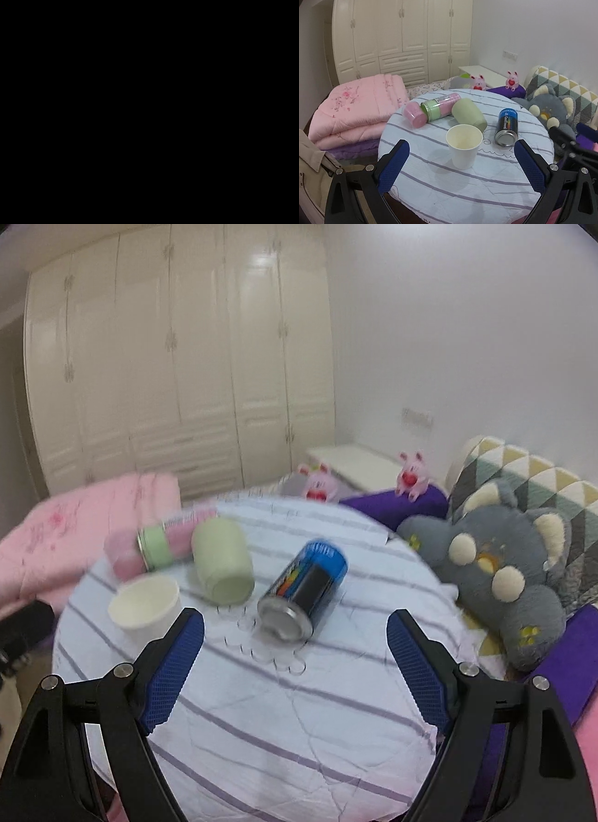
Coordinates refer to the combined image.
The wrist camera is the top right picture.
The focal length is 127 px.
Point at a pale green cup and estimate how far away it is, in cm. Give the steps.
Position in the image: (470, 116)
Edges: (456, 102), (482, 132)
Size in the image = √((482 - 456)² + (132 - 102)²) = 40 px
Physical size ≈ 11.9 cm
Distance = focal length × physical size / size in the image = 127 × 11.9 / 40 = 37.8 cm
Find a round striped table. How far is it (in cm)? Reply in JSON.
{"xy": [463, 191], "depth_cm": 21.4}
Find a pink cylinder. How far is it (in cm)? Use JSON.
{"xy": [414, 115], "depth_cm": 35.6}
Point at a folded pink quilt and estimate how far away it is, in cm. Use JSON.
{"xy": [356, 108], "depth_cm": 68.0}
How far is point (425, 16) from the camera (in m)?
1.547
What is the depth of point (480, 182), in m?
0.233
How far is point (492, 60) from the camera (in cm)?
172.1
